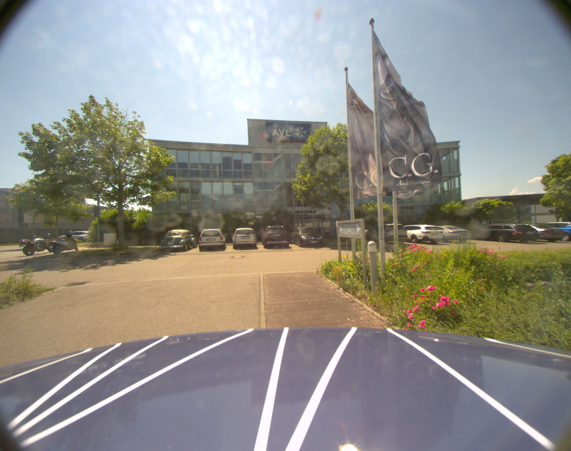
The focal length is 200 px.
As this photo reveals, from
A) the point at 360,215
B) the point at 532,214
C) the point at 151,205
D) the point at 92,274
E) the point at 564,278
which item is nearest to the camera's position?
the point at 564,278

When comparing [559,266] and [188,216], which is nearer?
[559,266]

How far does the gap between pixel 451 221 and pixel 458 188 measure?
7.81 m

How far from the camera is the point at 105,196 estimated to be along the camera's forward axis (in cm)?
1230

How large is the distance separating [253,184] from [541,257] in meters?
22.6

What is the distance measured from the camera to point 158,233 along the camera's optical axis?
18249 mm

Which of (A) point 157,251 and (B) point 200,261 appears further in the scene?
(A) point 157,251

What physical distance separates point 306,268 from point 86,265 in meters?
10.5

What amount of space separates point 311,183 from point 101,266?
1363 cm

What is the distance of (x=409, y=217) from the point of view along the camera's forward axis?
2612 centimetres

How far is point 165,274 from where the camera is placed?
7547 millimetres

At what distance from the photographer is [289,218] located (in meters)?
20.7

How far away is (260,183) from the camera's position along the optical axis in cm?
2440

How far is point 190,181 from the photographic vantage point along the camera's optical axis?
22.4 m

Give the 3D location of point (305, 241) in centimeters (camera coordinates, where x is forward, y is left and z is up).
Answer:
(1442, -137, -101)

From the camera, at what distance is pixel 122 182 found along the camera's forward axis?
14029mm

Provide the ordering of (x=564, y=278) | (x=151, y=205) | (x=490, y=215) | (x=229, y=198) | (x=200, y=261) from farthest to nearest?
(x=490, y=215)
(x=229, y=198)
(x=151, y=205)
(x=200, y=261)
(x=564, y=278)

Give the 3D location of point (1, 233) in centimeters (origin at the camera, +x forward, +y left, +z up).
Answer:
(2458, 3491, -73)

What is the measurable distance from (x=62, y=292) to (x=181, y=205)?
18110mm

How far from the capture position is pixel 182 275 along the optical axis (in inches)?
292

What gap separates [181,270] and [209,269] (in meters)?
1.10

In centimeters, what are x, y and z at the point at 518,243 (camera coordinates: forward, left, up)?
(1573, -1816, -126)

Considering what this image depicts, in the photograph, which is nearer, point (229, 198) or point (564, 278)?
point (564, 278)
